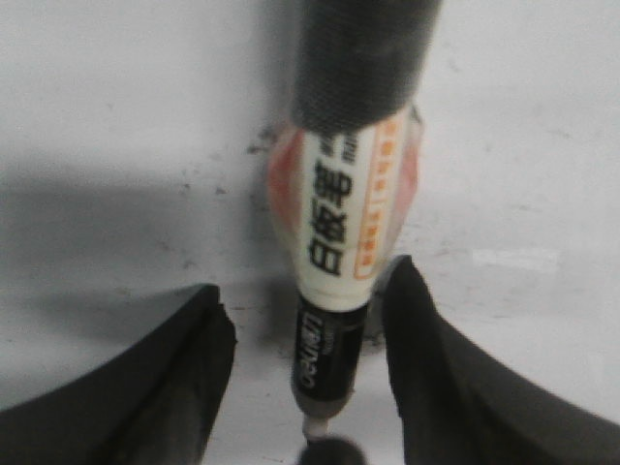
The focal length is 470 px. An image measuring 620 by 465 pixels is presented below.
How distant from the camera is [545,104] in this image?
9.3 cm

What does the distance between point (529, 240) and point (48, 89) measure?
4.26 inches

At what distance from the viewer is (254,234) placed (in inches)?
4.44

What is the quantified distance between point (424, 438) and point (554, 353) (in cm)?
6.6

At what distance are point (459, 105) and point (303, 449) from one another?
0.130 meters

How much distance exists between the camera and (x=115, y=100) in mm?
94

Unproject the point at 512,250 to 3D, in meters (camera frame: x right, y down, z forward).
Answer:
(0.048, 0.009, 0.114)

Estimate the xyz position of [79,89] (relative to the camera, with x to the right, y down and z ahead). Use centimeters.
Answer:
(-4.5, -2.4, 9.3)

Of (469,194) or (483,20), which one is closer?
(483,20)

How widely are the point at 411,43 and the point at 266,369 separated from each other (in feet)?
0.346

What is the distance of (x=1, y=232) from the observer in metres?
0.114

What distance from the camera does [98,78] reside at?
0.300ft

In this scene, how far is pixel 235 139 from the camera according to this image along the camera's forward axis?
0.098 metres

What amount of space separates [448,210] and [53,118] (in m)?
0.086

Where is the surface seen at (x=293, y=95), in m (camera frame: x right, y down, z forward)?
(-0.003, -0.019, 0.079)

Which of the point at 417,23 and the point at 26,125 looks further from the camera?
the point at 26,125

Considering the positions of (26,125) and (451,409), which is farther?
(26,125)

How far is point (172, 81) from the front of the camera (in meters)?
0.092

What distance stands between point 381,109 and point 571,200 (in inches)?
2.30

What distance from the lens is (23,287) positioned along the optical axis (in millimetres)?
124

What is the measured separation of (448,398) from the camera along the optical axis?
78 mm
